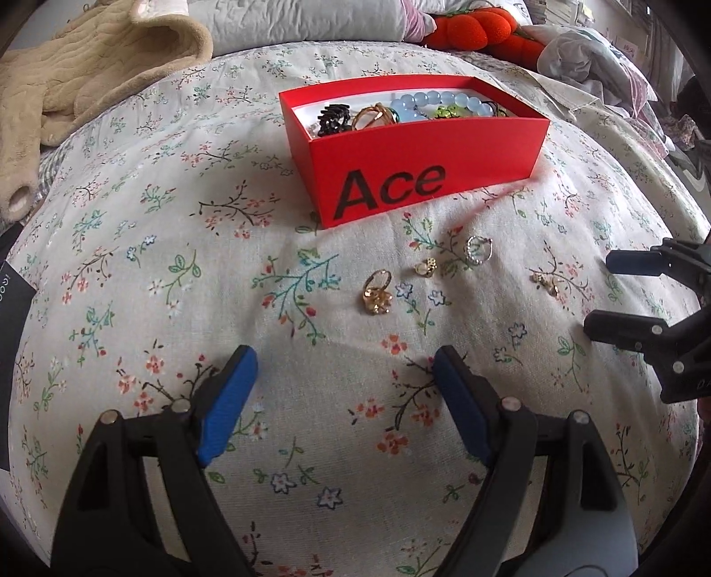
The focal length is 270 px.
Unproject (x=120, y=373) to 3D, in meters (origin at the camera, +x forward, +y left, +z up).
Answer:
(0.097, 0.112, -0.047)

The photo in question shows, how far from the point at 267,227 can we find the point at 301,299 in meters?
0.052

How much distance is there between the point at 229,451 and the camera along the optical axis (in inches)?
3.29

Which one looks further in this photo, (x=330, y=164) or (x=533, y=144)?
(x=533, y=144)

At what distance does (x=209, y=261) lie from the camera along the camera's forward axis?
138mm

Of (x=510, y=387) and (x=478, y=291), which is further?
(x=478, y=291)

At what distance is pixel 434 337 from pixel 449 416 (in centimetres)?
3.7

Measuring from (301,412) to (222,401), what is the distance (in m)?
0.033

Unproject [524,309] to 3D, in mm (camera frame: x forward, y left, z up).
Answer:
(115, -91, -15)

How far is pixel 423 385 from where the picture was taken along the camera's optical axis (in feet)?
0.337

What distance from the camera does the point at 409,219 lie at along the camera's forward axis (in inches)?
5.86

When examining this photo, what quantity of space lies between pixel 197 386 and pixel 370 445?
3.00 inches

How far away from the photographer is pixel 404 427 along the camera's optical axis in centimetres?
9.1

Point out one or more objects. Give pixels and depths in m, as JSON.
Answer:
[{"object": "bed", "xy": [222, 275], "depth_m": 0.133}]

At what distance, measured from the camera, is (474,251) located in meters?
0.136

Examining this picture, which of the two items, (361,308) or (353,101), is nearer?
(361,308)

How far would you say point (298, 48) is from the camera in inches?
13.13

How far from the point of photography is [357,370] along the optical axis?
10.7 centimetres
